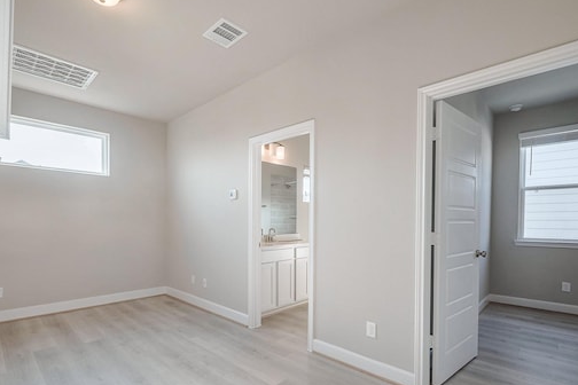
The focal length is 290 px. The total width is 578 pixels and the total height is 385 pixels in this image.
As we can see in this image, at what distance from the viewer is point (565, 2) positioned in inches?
71.2

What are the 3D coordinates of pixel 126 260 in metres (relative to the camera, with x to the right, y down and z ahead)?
(-2.62, 1.10, 4.53)

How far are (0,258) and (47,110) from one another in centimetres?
201

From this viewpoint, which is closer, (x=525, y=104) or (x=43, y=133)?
(x=43, y=133)

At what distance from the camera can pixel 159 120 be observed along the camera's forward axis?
16.5 feet

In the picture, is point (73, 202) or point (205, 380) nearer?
point (205, 380)

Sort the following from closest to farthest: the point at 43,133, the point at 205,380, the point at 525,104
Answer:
the point at 205,380
the point at 43,133
the point at 525,104

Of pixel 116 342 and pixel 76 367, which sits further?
pixel 116 342

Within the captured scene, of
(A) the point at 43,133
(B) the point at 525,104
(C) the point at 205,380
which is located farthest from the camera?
(B) the point at 525,104

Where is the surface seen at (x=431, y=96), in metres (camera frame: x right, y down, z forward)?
(1.06, -0.71, 2.31)

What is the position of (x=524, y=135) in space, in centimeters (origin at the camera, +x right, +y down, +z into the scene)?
(354, -84, 474)

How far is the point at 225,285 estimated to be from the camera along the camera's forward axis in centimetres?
385

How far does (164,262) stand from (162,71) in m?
3.17

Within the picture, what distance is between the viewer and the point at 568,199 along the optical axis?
14.5 ft

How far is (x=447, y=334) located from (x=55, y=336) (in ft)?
12.9

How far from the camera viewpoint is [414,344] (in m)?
2.25

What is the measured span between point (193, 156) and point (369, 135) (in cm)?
293

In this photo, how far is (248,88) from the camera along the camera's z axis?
3.66 meters

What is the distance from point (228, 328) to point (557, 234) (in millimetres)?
4781

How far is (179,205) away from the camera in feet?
15.6

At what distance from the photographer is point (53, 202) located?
12.7 ft

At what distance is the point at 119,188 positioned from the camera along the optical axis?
4.54m

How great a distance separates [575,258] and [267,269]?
4.25 metres
